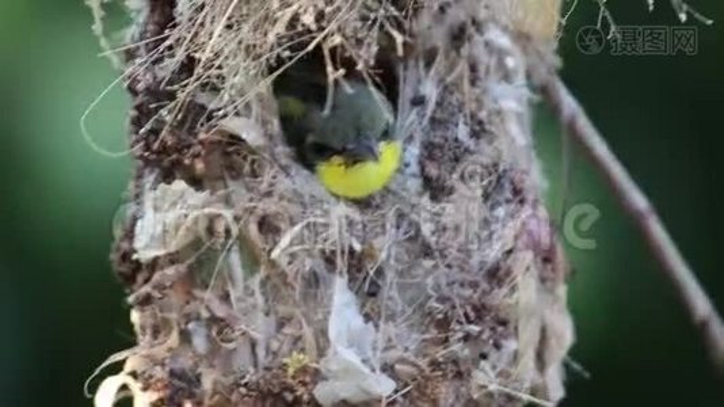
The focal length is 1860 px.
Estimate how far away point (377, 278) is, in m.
0.360
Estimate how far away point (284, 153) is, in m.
0.365
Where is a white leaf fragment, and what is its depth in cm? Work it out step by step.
Pixel: (174, 219)
Edges: (133, 244), (213, 196)
Apparent size = sqrt((213 - 133)**2 + (244 - 196)**2) = 93 px
Real size ~ 1.8 cm
Distance = focal length * real size / apparent size = 1860 * 1.8 / 93 = 36.0 cm
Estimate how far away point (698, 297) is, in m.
0.401
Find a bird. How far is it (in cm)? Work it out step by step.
Pixel: (338, 129)
Edges: (285, 69), (387, 183)
Apparent size = sqrt((387 - 285)**2 + (183 - 69)**2) = 153 px
Real size ~ 3.1 cm
Distance = focal length * real size / apparent size = 1860 * 3.1 / 153 = 37.7 cm
